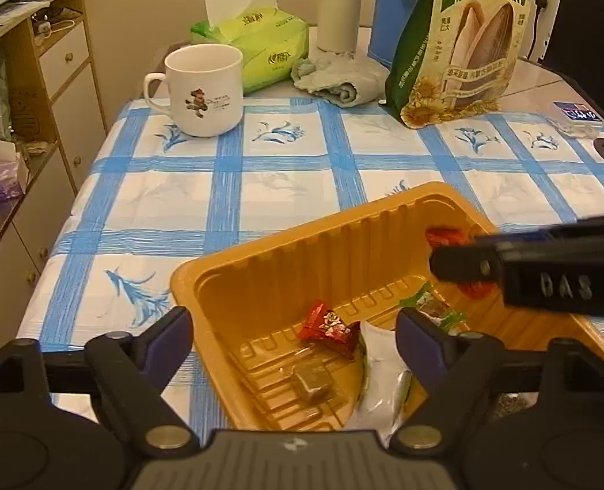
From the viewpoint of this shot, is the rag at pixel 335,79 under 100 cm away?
yep
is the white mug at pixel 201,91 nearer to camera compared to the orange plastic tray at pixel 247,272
nope
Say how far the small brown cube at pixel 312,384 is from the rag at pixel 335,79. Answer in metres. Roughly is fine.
0.37 m
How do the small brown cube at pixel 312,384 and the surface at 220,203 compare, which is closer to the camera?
the small brown cube at pixel 312,384
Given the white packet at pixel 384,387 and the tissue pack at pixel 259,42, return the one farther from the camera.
the tissue pack
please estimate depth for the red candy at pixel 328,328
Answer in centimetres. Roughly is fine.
28 cm
